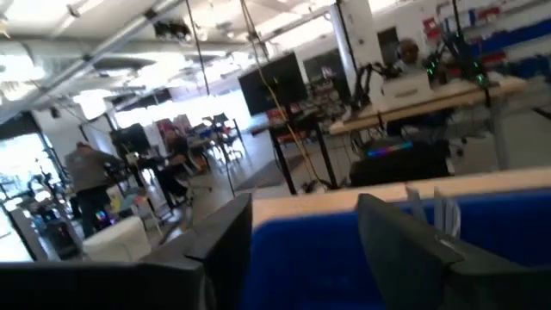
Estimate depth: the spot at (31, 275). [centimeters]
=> Close to 3.3 cm.
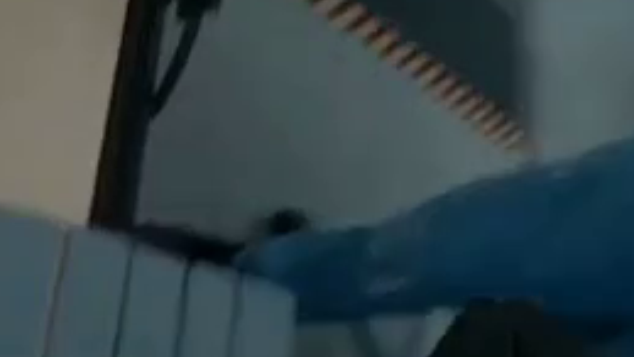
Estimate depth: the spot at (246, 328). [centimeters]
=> Close to 40.0 cm.
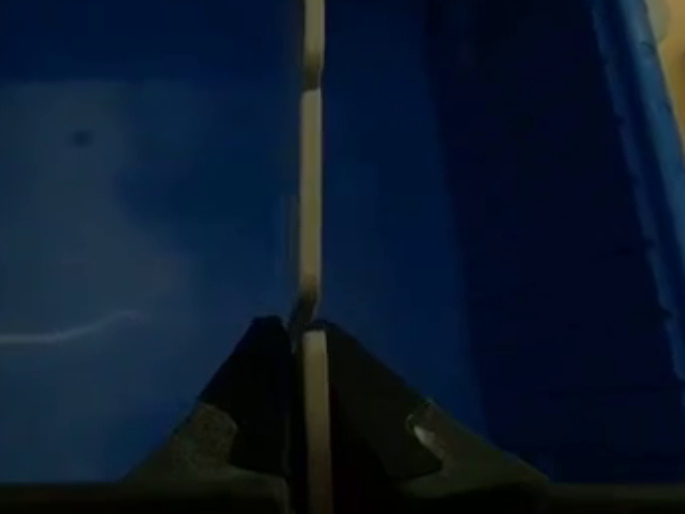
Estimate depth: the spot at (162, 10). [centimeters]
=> Close to 46.4 cm.
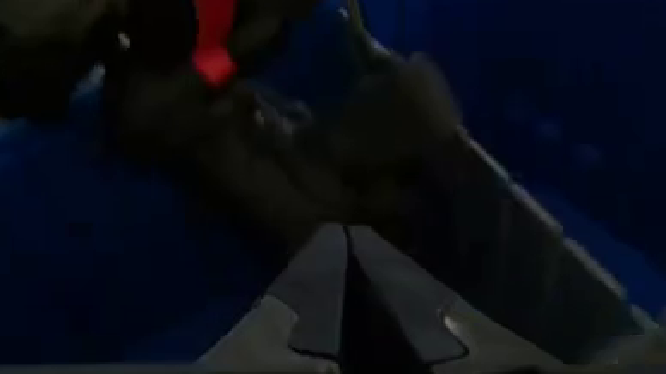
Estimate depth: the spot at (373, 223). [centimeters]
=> Close to 22.2 cm.
